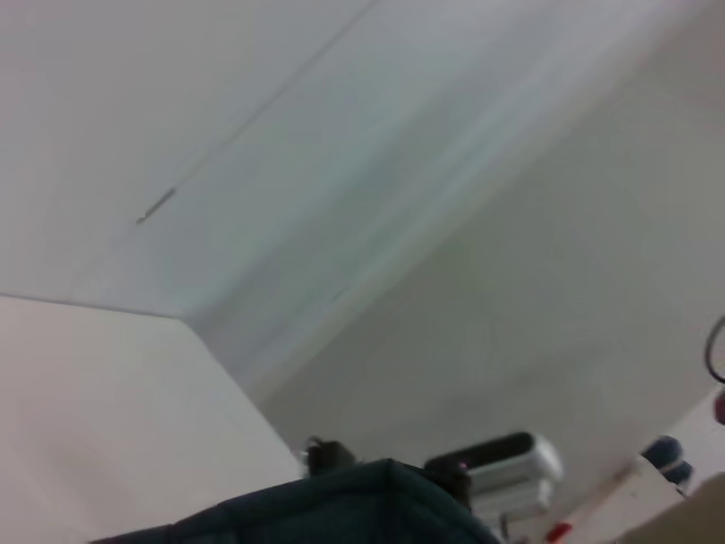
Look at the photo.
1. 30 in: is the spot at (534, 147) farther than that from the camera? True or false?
true
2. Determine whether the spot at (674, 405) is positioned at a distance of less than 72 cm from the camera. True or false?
false
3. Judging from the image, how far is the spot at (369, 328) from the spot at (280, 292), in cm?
Around 60.1 cm, point to point.
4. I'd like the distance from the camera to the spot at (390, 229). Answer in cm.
Maybe 116.0 cm.
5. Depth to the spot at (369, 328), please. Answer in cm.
Around 158.8 cm.
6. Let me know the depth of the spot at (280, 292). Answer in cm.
Its depth is about 101.3 cm.
